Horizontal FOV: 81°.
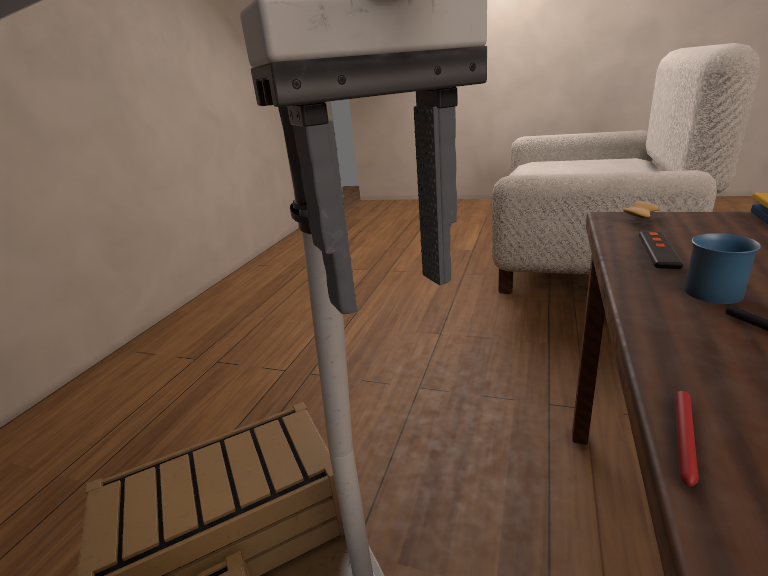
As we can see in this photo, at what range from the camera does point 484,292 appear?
2666 millimetres

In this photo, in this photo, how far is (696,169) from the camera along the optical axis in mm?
2049

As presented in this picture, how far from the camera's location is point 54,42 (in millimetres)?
2060

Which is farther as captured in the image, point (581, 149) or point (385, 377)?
point (581, 149)

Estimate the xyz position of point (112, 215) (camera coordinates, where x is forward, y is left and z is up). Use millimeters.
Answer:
(2386, 1442, 385)

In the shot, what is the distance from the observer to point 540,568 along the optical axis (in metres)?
1.183

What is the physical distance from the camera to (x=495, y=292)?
2.652m

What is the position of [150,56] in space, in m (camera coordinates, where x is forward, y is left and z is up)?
(2.561, 1.331, 1.320)

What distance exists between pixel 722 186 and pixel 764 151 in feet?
7.820

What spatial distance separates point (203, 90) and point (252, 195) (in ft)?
2.702

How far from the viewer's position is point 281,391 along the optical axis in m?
1.978

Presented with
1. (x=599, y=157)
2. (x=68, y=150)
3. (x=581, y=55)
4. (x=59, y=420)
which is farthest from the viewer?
(x=581, y=55)

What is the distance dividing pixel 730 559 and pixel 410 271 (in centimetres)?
269.0

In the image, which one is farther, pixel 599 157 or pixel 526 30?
pixel 526 30

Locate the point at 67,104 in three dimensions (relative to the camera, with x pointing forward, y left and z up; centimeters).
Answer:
(213.1, 150.1, 87.0)

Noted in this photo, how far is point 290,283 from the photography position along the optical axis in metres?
3.058

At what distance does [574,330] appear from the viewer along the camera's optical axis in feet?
7.228

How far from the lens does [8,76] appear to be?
1.891 meters

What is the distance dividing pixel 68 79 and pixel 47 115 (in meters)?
0.221

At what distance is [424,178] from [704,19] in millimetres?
4461

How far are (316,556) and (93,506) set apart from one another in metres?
0.477

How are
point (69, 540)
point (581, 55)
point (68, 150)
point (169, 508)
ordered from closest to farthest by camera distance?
point (169, 508) → point (69, 540) → point (68, 150) → point (581, 55)

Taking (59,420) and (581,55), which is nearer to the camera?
(59,420)
